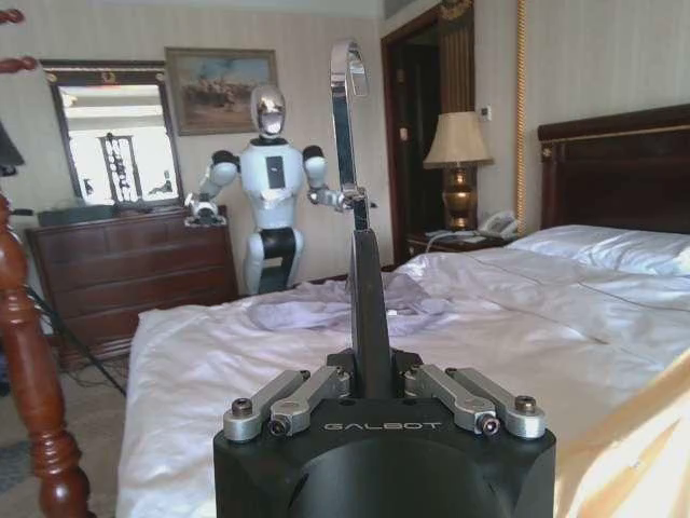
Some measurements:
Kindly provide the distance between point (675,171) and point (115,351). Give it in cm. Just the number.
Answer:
320.0
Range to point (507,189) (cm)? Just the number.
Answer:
265.6
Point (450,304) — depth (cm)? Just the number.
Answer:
126.3
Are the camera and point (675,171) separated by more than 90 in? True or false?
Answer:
false
